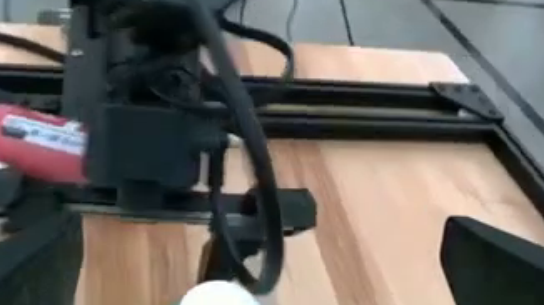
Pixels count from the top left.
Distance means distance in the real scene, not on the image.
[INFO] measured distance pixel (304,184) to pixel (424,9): 286.4 cm
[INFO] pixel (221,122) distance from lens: 23.1 cm
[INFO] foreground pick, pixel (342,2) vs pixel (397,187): pixel (397,187)
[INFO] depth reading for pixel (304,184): 47.6 cm
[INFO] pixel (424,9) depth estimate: 309.5 cm
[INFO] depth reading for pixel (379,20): 285.8 cm
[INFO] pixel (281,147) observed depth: 50.7 cm
